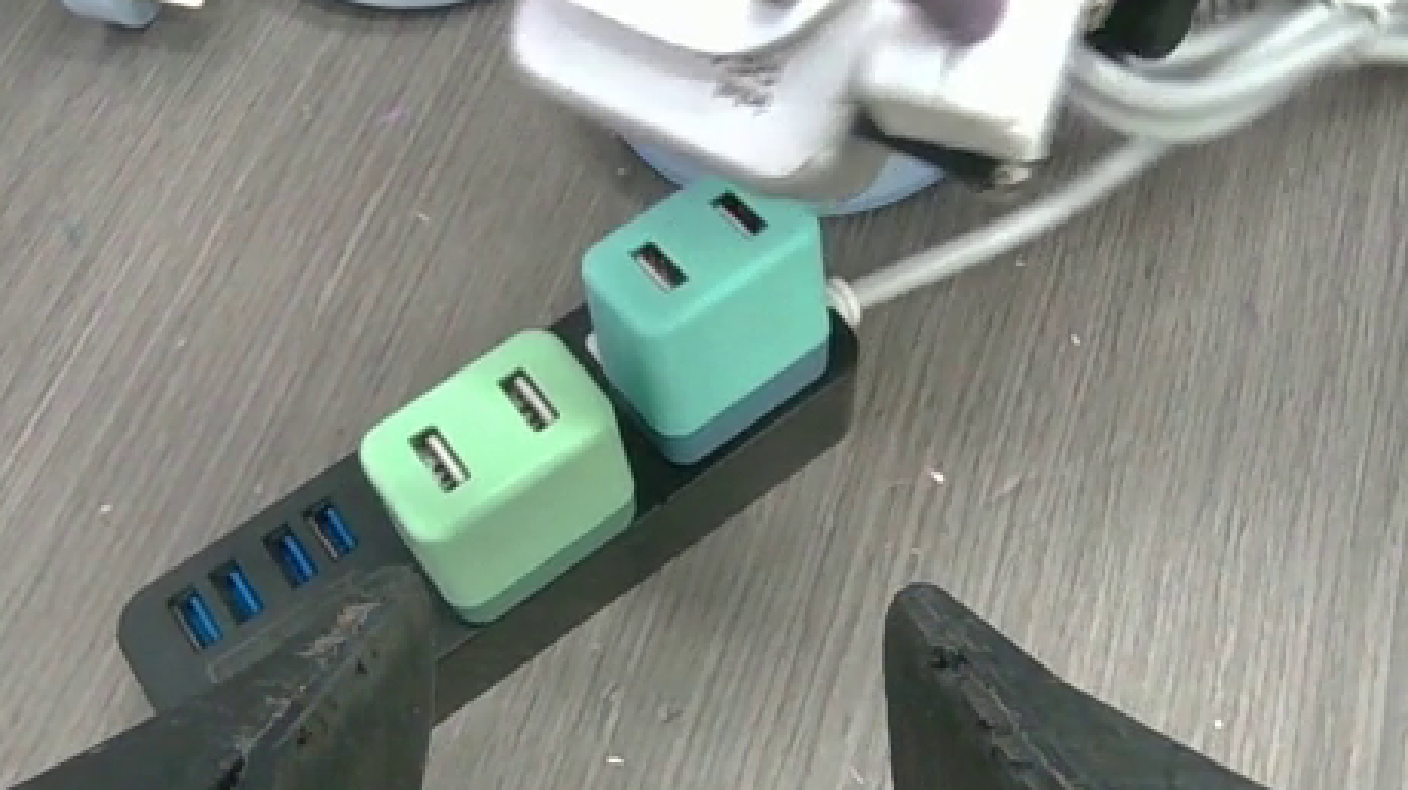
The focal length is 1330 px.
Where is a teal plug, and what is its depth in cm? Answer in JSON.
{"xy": [708, 283], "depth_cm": 21.9}
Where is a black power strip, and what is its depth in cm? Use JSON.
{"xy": [194, 623], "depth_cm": 25.6}
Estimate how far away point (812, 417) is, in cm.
27.3
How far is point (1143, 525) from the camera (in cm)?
29.1
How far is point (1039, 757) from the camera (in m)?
0.092
